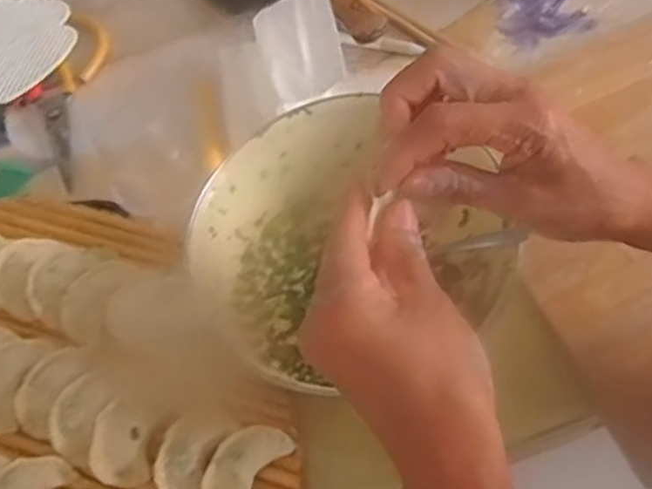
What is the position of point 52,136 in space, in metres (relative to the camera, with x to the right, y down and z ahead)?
(-0.221, -0.091, 0.604)

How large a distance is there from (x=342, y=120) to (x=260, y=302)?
138 millimetres

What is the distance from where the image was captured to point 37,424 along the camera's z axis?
453mm

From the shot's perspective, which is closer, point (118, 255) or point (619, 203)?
point (619, 203)

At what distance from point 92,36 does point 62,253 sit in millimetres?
253

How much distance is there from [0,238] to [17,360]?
10.0 cm

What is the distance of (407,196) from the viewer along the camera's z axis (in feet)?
1.01

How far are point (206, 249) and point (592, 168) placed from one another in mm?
253

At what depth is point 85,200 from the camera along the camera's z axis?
1.869 ft

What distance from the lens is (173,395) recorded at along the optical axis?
44.8cm

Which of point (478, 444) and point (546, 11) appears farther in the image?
point (546, 11)

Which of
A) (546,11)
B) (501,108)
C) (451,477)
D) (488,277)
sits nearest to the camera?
(451,477)

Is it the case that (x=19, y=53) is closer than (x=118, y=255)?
No

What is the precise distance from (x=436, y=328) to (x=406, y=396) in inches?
1.19

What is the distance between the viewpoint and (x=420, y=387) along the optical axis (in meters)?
0.26

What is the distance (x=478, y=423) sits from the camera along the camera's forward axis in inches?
10.51

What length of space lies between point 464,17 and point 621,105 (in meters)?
0.18

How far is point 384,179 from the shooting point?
0.999 ft

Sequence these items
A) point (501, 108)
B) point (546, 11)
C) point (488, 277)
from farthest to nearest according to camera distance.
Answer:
point (546, 11)
point (488, 277)
point (501, 108)

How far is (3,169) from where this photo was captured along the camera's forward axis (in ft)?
1.97

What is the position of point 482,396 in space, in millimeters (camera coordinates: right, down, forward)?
(63, 60, 271)

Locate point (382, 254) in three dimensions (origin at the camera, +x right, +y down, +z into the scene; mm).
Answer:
(25, 4, 298)

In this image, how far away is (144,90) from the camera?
0.61m
